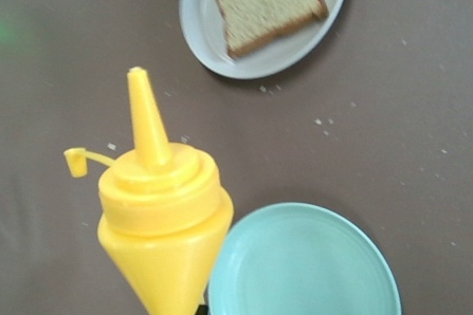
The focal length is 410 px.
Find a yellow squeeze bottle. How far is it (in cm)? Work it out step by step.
Location: (166, 205)
Opposite edges: (116, 265), (229, 223)
Apparent size = √((229 - 116)² + (265 - 223)²) = 121 px
True size ≈ 3.6 cm
Depth = focal length × true size / apparent size = 410 × 3.6 / 121 = 12.2 cm
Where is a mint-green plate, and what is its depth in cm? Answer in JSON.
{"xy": [303, 294], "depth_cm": 41.9}
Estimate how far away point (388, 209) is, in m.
0.384
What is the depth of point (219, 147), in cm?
48.7
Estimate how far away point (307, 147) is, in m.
0.430
